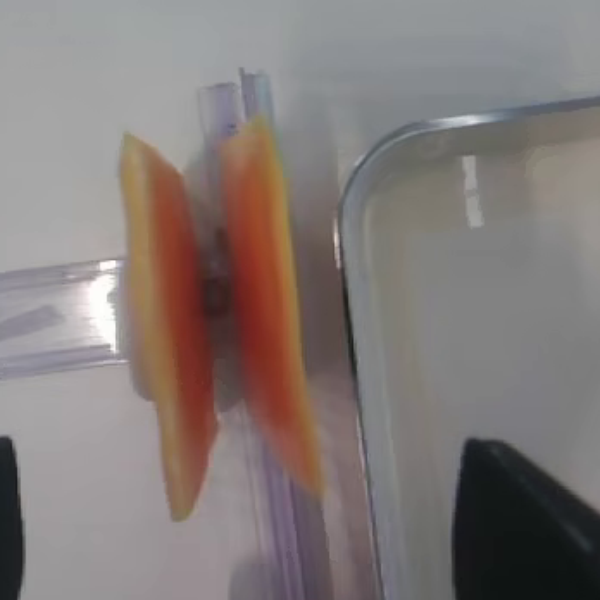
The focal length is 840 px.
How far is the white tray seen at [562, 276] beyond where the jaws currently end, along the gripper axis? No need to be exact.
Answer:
14 cm
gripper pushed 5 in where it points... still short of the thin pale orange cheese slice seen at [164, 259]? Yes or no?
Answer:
no
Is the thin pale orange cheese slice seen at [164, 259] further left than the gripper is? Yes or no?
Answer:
yes
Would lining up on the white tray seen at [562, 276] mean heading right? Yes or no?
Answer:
yes
